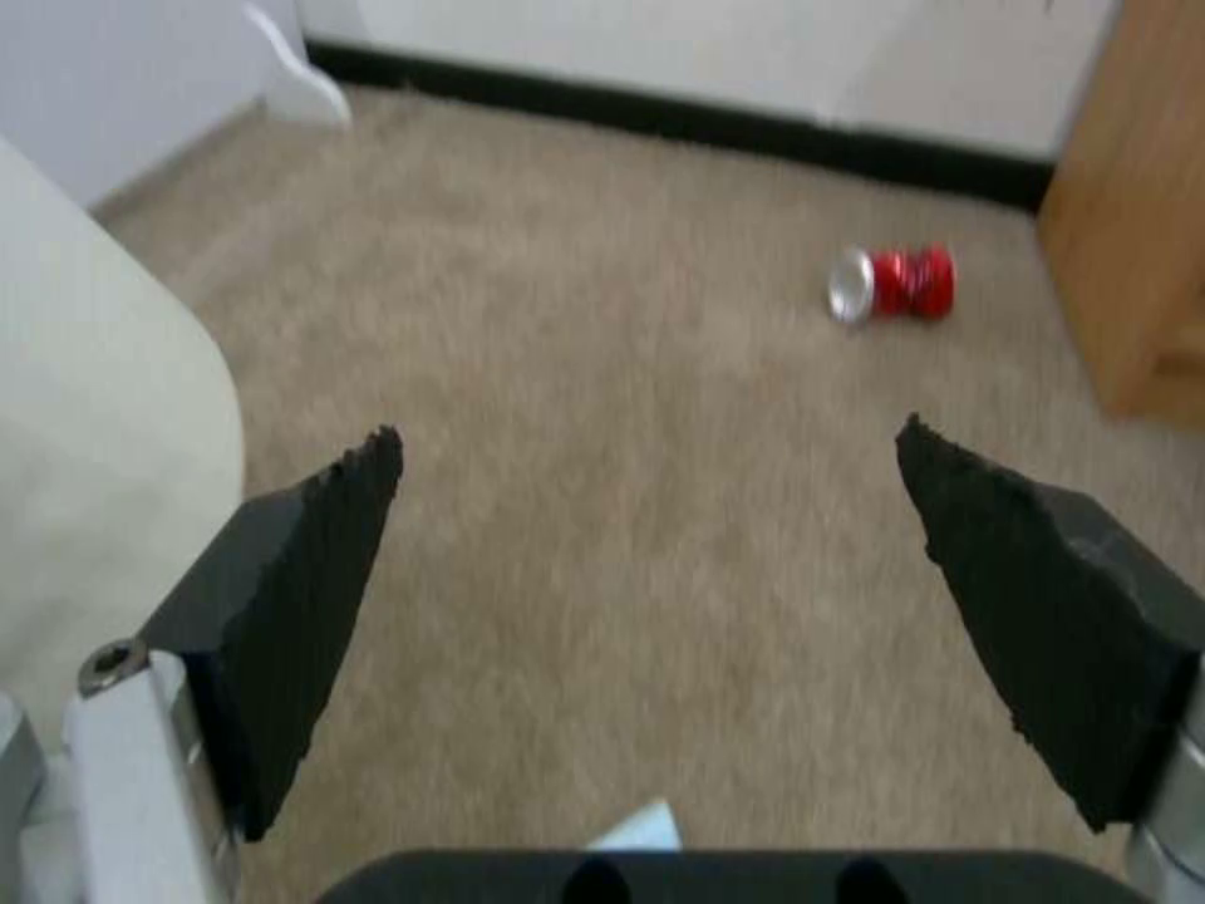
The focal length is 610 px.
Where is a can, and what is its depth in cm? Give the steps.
Pixel: (880, 284)
Edges: (828, 286), (955, 282)
Size in pixels = sqrt((955 - 828)**2 + (286 - 282)**2) = 127 px
True size ~ 12.2 cm
Distance = focal length * true size / size in pixels = 610 * 12.2 / 127 = 58.6 cm
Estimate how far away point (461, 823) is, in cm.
35.1
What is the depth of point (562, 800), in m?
0.36
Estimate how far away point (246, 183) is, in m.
0.78
